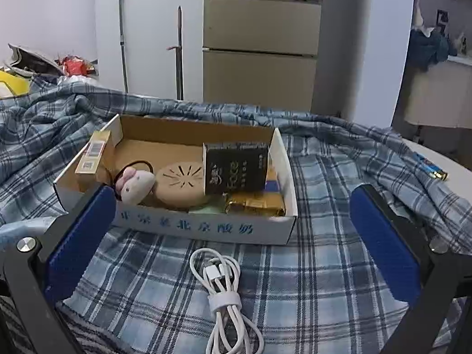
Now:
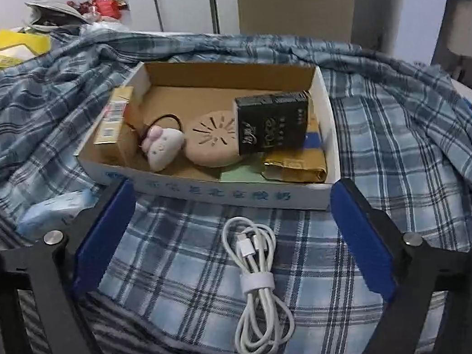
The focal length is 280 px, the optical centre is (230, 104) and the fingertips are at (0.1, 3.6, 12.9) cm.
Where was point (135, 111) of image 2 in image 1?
[111, 153]
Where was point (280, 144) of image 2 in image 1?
[243, 186]
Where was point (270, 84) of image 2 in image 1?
[233, 142]
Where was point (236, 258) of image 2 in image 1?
[204, 281]
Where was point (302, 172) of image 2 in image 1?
[263, 211]
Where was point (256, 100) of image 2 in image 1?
[222, 145]
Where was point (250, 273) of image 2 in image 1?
[218, 293]
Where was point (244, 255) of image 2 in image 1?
[211, 279]
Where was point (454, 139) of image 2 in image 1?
[404, 182]
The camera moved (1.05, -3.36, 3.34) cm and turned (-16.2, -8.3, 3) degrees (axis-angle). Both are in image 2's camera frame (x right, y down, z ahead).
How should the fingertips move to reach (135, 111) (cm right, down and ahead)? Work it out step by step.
Match in image 1: (111, 153)
Lens distortion: too large to triangulate
Depth ≈ 29.6 cm
Right of the camera ≈ -10.4 cm
Down from the camera ≈ 0.7 cm
Offset = (right, down, depth) - fingertips = (-10.4, 0.7, 29.6) - (0.1, 3.6, 12.9) = (-10.5, -2.9, 16.7) cm
Would closing now pinch that exact spot? no
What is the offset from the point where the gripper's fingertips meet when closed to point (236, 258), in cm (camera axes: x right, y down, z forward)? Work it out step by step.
Match in image 1: (204, 281)
Lens distortion: too large to triangulate
Depth ≈ 18.7 cm
Right of the camera ≈ 0.5 cm
Down from the camera ≈ 11.5 cm
Offset = (right, down, depth) - fingertips = (0.5, 11.5, 18.7) - (0.1, 3.6, 12.9) = (0.4, 7.9, 5.8) cm
Would closing now pinch that exact spot? no
